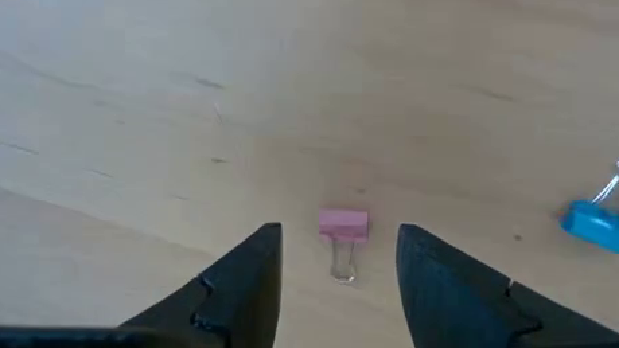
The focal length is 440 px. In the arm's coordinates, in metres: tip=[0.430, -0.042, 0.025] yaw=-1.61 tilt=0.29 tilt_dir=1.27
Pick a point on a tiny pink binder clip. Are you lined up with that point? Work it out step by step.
Tiny pink binder clip: pixel (343, 223)
Spot straight below the gripper: (360, 202)
Error right in the image ≈ -0.005 m
Error up in the image ≈ -0.008 m
Image right, in the arm's axes = (cos(yaw), sin(yaw)) = (cos(-1.61), sin(-1.61)) = (-0.039, -0.999)
Image up, in the arm's axes = (-sin(yaw), cos(yaw)) = (0.999, -0.039)
Move = error right * image right + error up * image up = -0.005 * (-0.039, -0.999) + (-0.008) * (0.999, -0.039) = (-0.008, 0.005) m
New position = tip + move = (0.430, -0.042) + (-0.008, 0.005) = (0.422, -0.037) m
Length of the move = sqrt((-0.008)^2 + 0.005^2) = 0.009 m
Lined up (within 0.02 m)? 0.009 < 0.02, so yes
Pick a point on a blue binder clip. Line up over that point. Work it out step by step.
Blue binder clip: pixel (603, 227)
Spot straight below the gripper: (360, 202)
Error right in the image ≈ 0.068 m
Error up in the image ≈ 0.000 m
Image right, in the arm's axes = (cos(yaw), sin(yaw)) = (cos(-1.61), sin(-1.61)) = (-0.039, -0.999)
Image up, in the arm's axes = (-sin(yaw), cos(yaw)) = (0.999, -0.039)
Move = error right * image right + error up * image up = 0.068 * (-0.039, -0.999) + 0.000 * (0.999, -0.039) = (-0.003, -0.068) m
New position = tip + move = (0.430, -0.042) + (-0.003, -0.068) = (0.427, -0.110) m
Length of the move = sqrt((-0.003)^2 + (-0.068)^2) = 0.068 m
Lined up already (within 0.02 m)? 0.068 >= 0.02, so no
